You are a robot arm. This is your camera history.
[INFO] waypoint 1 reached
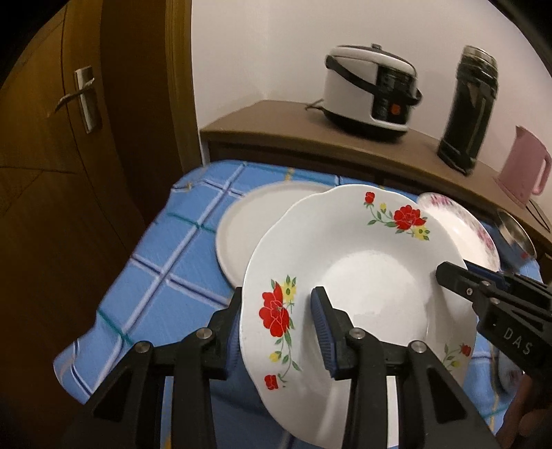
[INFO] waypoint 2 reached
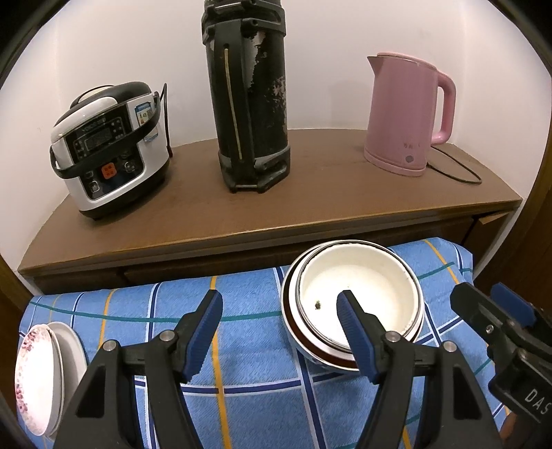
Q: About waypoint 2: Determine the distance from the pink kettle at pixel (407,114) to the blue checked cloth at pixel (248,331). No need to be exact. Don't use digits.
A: Forty-one centimetres.
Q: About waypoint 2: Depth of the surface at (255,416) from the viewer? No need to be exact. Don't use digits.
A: Fourteen centimetres.
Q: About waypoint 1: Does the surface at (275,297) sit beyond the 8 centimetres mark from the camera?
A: Yes.
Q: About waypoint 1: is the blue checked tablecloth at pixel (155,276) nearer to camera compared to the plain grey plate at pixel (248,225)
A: Yes.
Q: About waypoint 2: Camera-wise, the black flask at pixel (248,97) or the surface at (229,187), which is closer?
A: The black flask at pixel (248,97).
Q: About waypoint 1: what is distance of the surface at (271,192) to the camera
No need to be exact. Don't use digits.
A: Twenty-nine centimetres.
